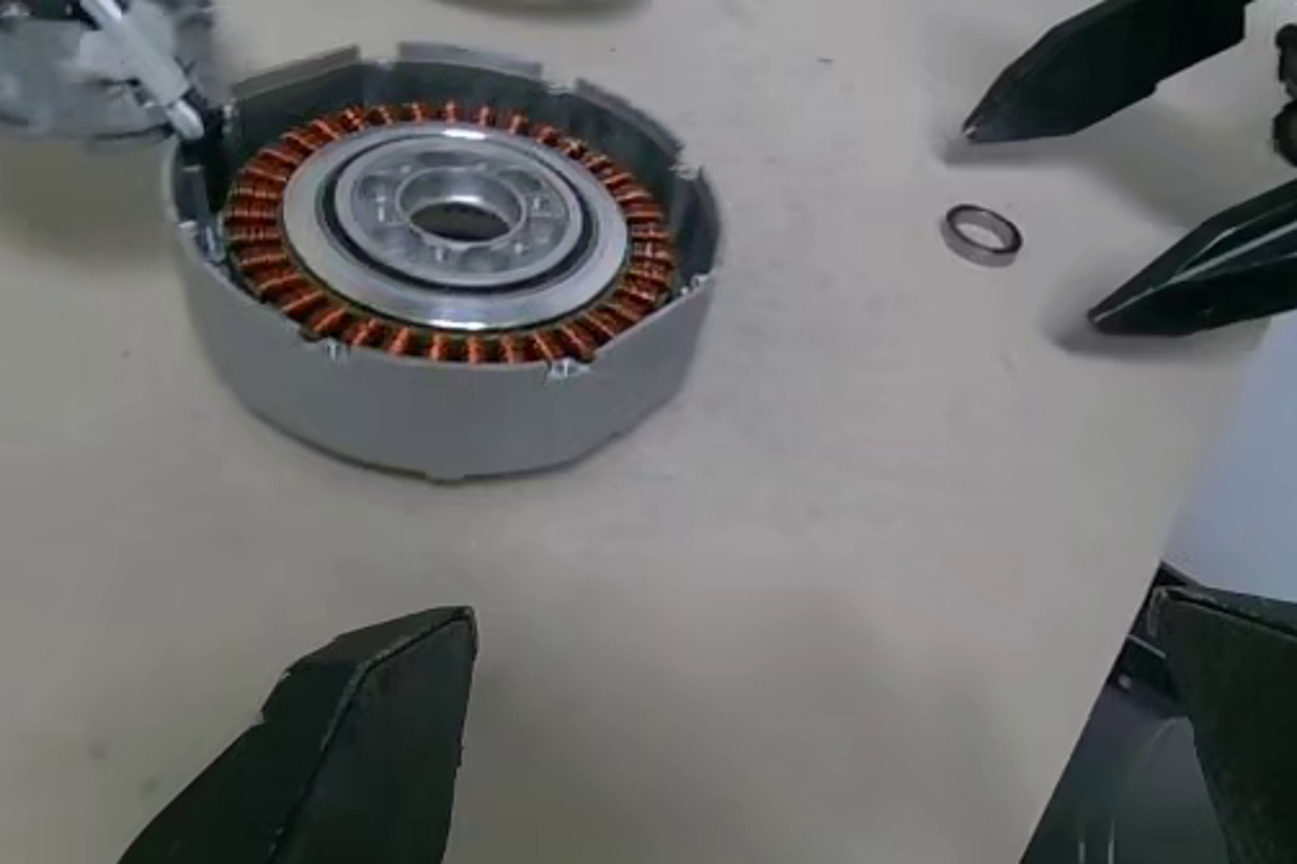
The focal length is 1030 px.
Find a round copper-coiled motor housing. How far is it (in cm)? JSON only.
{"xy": [449, 251], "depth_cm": 16.3}
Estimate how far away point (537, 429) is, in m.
0.16
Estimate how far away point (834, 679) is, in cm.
16.3
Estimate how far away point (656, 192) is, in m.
0.19
